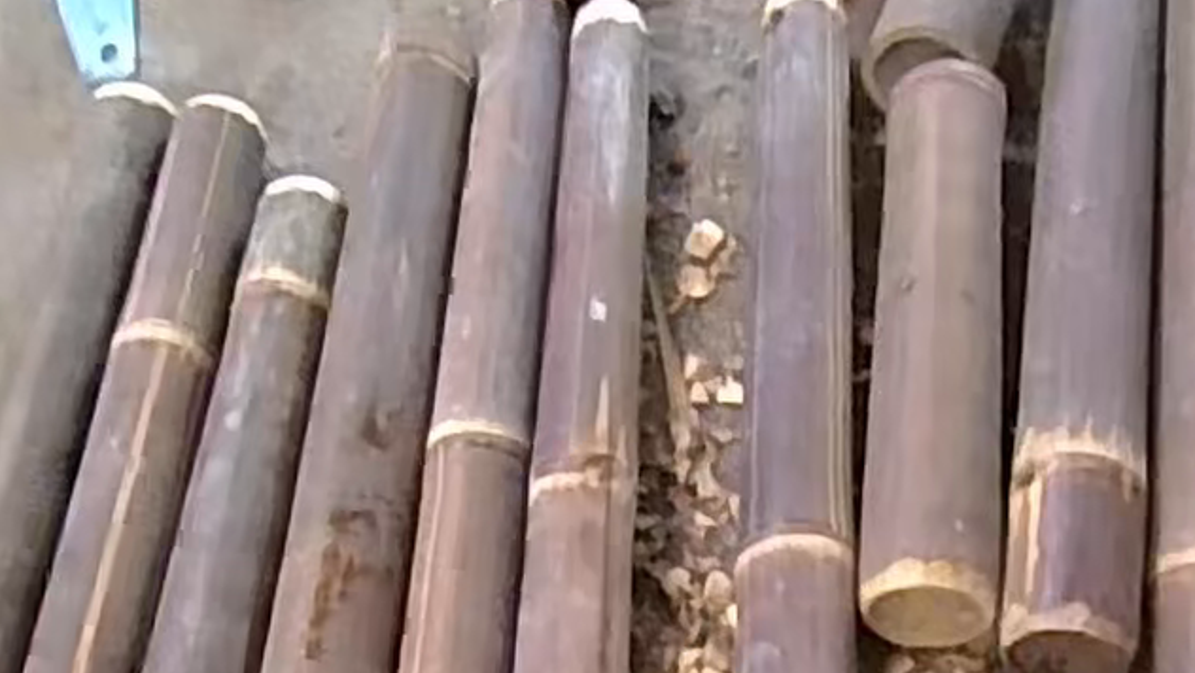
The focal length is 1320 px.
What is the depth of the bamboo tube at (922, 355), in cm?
71.8
